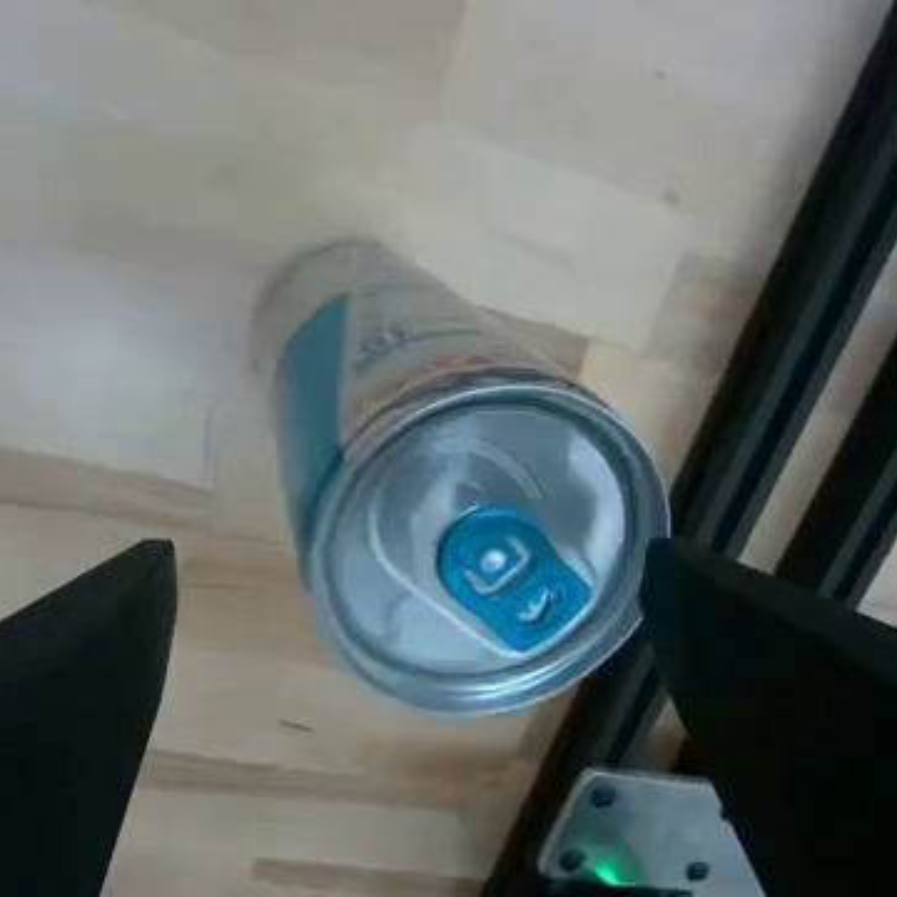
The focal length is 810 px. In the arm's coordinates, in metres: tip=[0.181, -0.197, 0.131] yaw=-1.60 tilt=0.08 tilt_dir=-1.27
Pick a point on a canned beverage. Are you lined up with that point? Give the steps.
Canned beverage: at (474, 494)
Where the gripper would land: (424, 566)
Gap right in the picture: about 0.007 m
Gap up in the picture: about 0.010 m
Picture right, in the arm's axes = (cos(yaw), sin(yaw)) = (cos(-1.60), sin(-1.60)) = (-0.029, -1.000)
Picture up, in the arm's axes = (-sin(yaw), cos(yaw)) = (1.000, -0.029)
Move = gap right * picture right + gap up * picture up = 0.007 * (-0.029, -1.000) + 0.010 * (1.000, -0.029) = (0.010, -0.007) m
New position = tip + move = (0.181, -0.197) + (0.010, -0.007) = (0.191, -0.204) m
Distance to move = sqrt(0.010^2 + (-0.007)^2) = 0.012 m
Lined up (within 0.02 m)? 0.012 < 0.02, so yes
